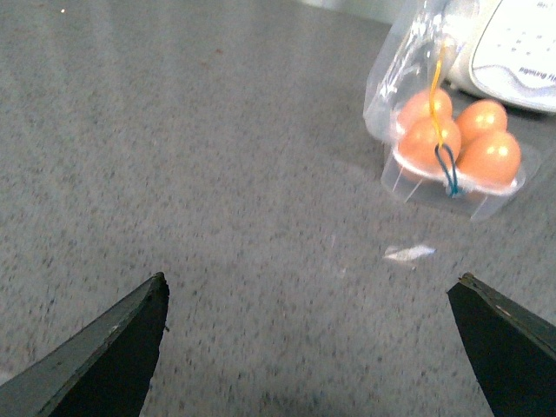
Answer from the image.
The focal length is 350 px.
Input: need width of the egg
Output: 0.039 m
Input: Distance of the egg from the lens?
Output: 0.244 m
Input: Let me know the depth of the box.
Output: 0.260 m
